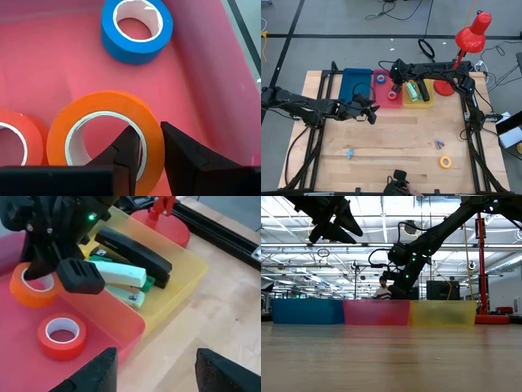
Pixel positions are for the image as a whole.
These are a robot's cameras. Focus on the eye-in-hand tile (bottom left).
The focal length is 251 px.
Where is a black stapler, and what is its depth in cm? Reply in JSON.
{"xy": [133, 248], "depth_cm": 43.6}
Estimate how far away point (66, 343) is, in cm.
31.7
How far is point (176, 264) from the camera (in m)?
0.46
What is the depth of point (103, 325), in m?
0.37
